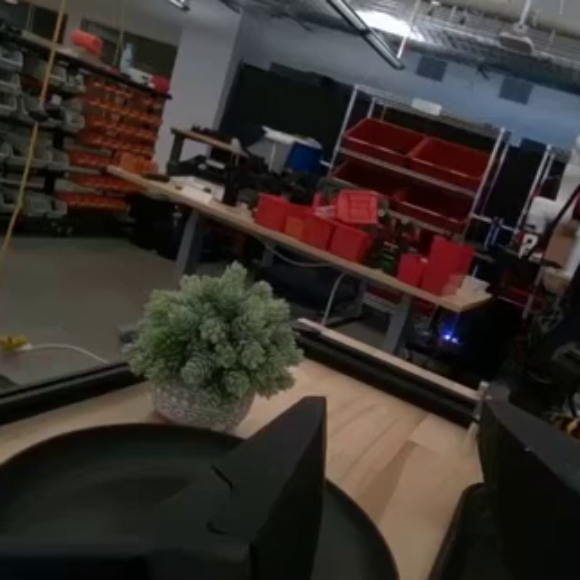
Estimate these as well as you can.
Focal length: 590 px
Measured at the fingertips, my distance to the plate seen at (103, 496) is 35 centimetres.
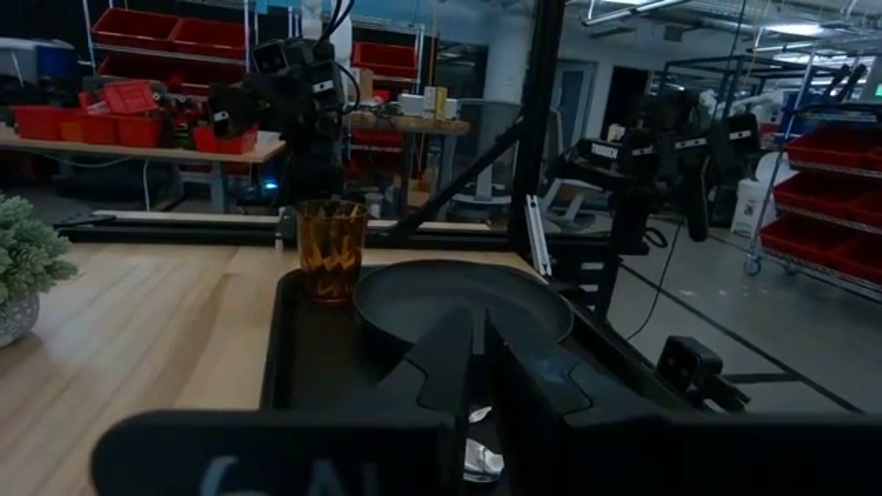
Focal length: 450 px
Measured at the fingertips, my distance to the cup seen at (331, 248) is 45 centimetres.
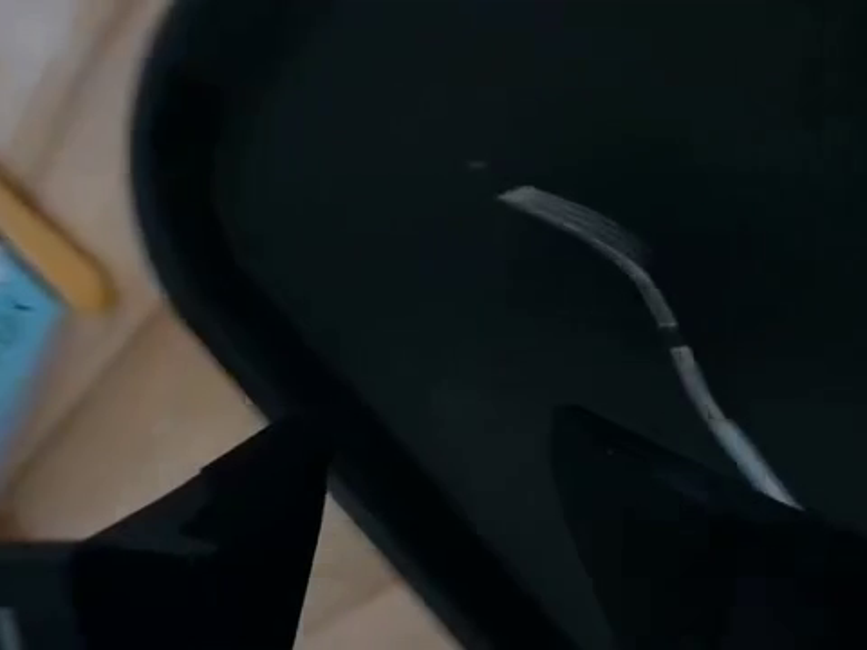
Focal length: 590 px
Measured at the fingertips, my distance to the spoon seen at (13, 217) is 21 centimetres.
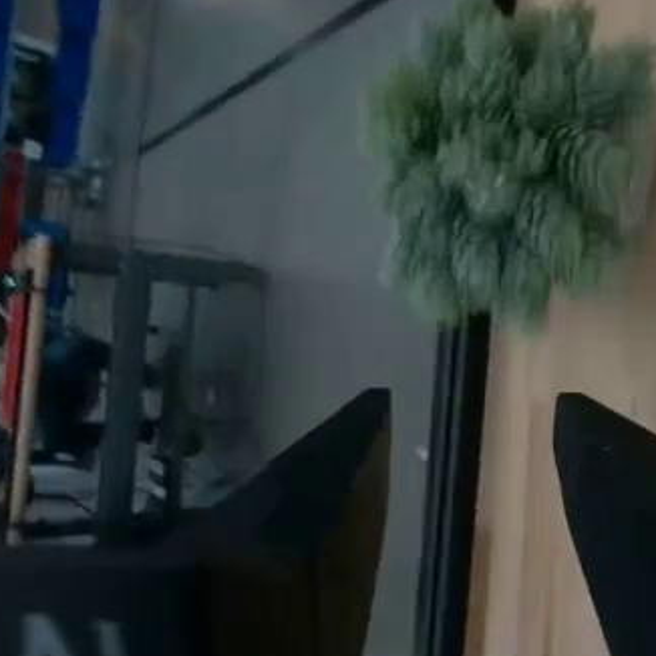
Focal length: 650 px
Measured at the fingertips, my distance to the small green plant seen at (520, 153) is 17 centimetres.
